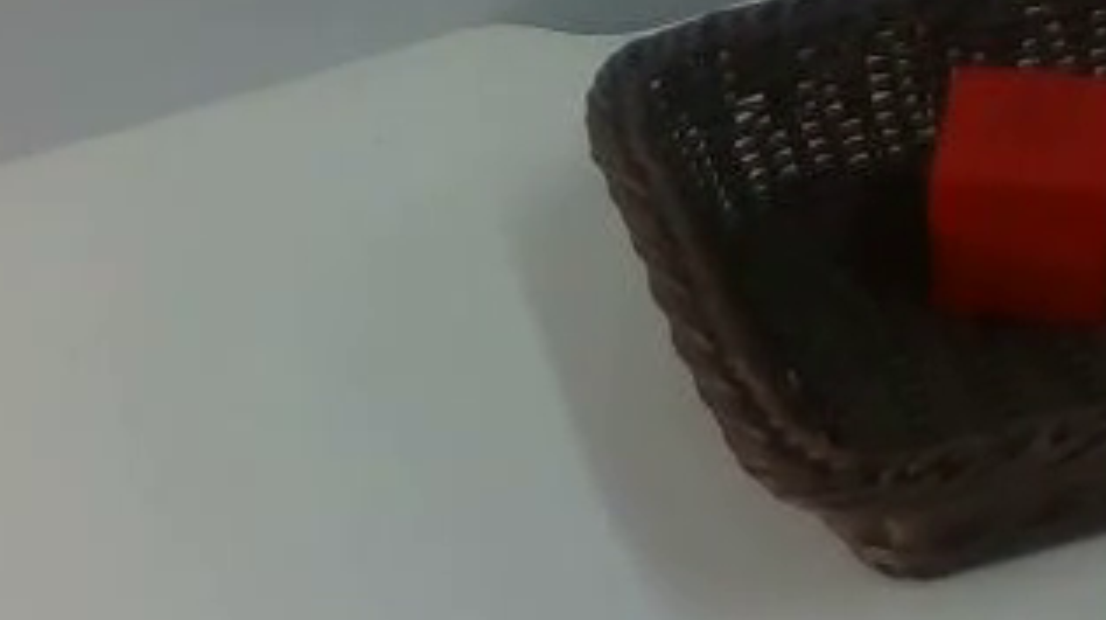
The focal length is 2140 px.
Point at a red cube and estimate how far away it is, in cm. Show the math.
Position in the image: (1030, 152)
Edges: (1017, 317), (1035, 72)
Size in the image = √((1035 − 1017)² + (317 − 72)²) = 246 px
Real size ≈ 6.7 cm
Depth = focal length × real size / size in the image = 2140 × 6.7 / 246 = 58.3 cm
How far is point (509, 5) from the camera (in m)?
0.746
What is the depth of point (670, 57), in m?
0.616
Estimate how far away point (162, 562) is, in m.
0.593
